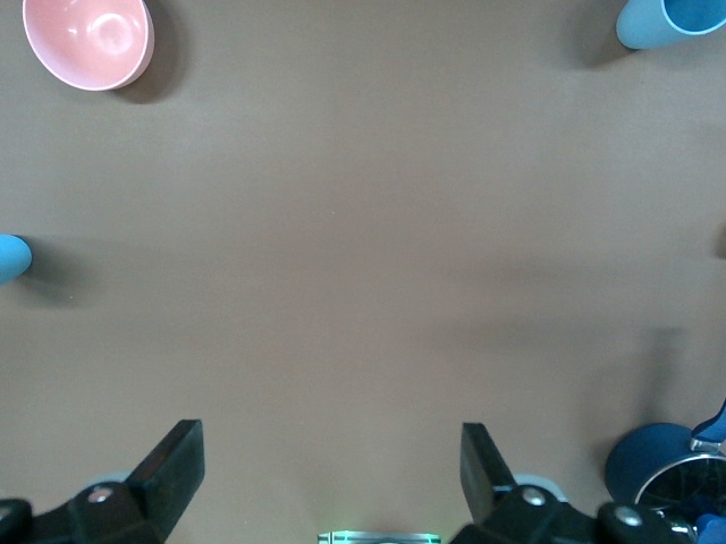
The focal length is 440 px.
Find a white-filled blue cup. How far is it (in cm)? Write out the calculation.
Position in the image: (16, 257)
Endpoints: (15, 237), (15, 277)
Size in the image = 277 - 237 = 40 px
Actual size ≈ 5.5 cm
Distance = focal length * actual size / size in the image = 440 * 5.5 / 40 = 60.5 cm
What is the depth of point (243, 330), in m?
0.62
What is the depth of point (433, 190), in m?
0.57
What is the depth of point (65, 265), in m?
0.60
